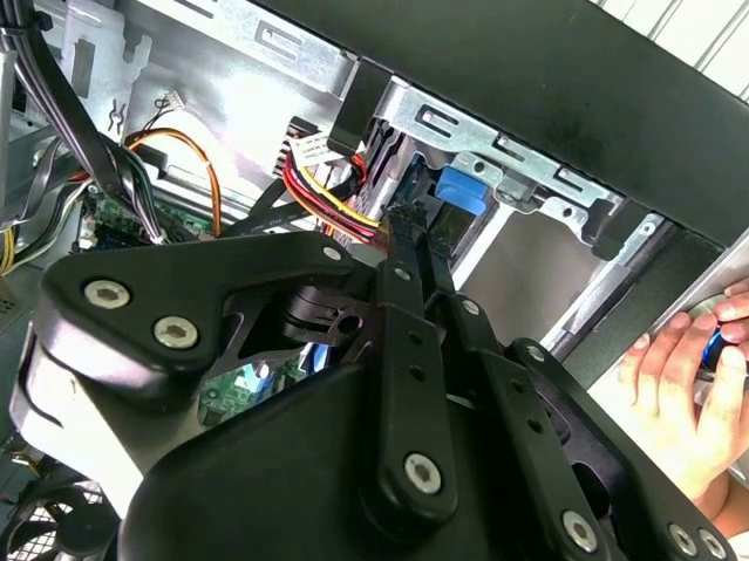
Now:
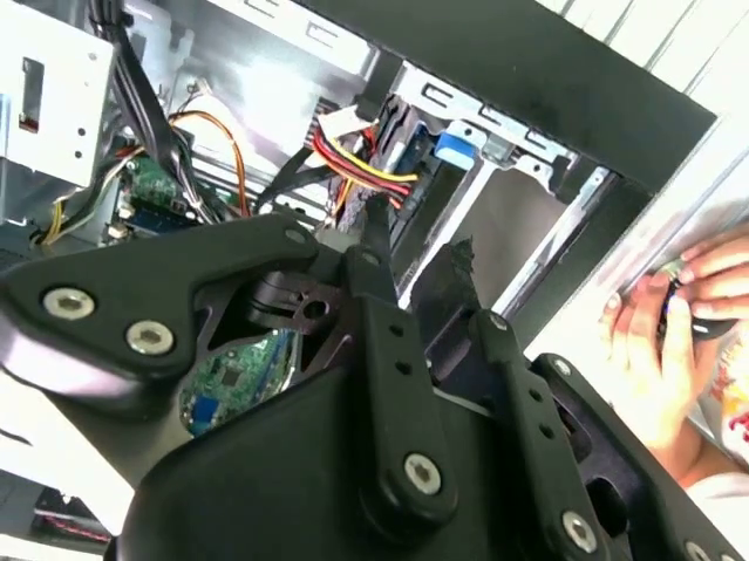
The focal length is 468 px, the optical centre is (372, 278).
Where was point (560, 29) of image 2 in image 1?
[613, 37]
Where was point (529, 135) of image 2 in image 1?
[560, 173]
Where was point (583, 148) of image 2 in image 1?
[631, 190]
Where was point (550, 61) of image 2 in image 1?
[593, 77]
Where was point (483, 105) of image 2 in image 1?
[499, 135]
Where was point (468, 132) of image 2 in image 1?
[479, 167]
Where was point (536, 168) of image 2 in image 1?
[566, 212]
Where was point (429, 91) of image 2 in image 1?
[427, 116]
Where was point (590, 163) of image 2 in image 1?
[639, 209]
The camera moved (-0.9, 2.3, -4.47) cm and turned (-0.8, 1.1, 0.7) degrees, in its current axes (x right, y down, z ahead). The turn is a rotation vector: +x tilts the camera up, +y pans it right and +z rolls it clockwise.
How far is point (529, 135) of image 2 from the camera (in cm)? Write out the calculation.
Same point in image 1: (560, 173)
Lens distortion: small
Without the rotation = (560, 173) rotated by (0.8, -1.1, -0.7) degrees = (549, 165)
Shift in y = 165 − 135 = 30 px
Pixels from centre = 165 − 278 = -113 px
Depth = (focal length × move down − pixels from centre × move ahead) ÷ shift = (468 × 2.3 − (-113) × (-4.47)) ÷ 30 = (1076.4 − 505.11) ÷ 30 = 571.29 ÷ 30 = 19.0 cm
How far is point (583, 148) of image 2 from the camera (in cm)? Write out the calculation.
Same point in image 1: (631, 190)
Lens distortion: small
Without the rotation = (631, 190) rotated by (0.8, -1.1, -0.7) degrees = (619, 181)
Shift in x = 619 − 583 = 36 px
Pixels from centre = 619 − 372 = 247 px
Depth = (focal length × move right − pixels from centre × move ahead) ÷ shift = (468 × (-0.9) − 247 × (-4.47)) ÷ 36 = (-421.2 − (-1104.09)) ÷ 36 = 682.89 ÷ 36 = 19.0 cm
